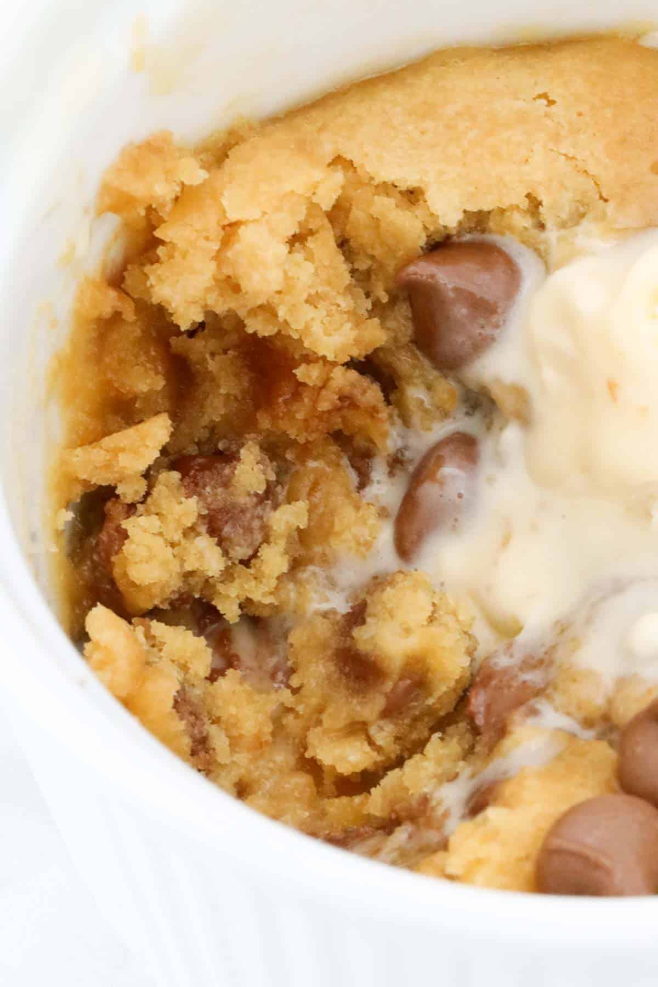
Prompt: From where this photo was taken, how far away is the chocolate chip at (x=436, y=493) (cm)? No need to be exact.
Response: about 14 cm

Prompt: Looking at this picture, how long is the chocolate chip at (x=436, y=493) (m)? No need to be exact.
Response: about 0.01 m

